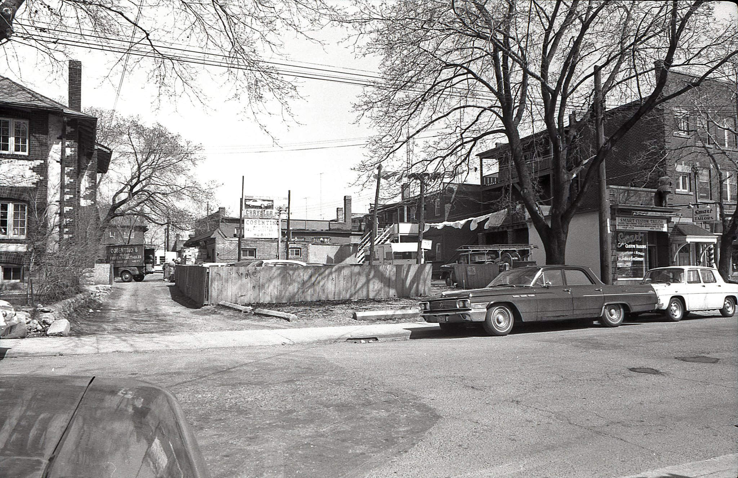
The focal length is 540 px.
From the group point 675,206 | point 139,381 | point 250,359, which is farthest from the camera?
point 675,206

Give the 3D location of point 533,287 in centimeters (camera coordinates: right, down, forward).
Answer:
(375, 110, 1235)

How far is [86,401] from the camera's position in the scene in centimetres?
185

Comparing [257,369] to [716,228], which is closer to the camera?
[257,369]

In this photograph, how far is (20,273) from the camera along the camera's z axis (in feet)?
76.7

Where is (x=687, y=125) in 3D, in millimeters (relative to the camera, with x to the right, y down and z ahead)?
(15206, -5419, 25875)

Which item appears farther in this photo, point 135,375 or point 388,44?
point 388,44

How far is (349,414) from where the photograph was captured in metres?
5.52

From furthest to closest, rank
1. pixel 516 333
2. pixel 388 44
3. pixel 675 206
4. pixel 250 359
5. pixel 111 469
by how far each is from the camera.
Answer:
pixel 675 206
pixel 388 44
pixel 516 333
pixel 250 359
pixel 111 469

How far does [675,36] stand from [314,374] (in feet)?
41.7

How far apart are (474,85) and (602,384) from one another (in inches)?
518

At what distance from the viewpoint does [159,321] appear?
50.4 ft

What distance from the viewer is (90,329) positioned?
13.0m

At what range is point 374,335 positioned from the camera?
12.1 metres

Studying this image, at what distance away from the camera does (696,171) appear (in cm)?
2908

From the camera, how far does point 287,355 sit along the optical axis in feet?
30.8

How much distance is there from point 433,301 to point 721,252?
62.9ft

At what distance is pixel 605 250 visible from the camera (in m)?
16.5

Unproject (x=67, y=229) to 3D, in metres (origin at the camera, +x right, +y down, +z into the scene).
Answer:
(-12.71, -0.42, 22.78)

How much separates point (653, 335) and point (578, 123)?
8.43 meters

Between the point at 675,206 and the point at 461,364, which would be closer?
the point at 461,364

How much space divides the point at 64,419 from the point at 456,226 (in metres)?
36.7

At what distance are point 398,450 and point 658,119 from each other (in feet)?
92.6
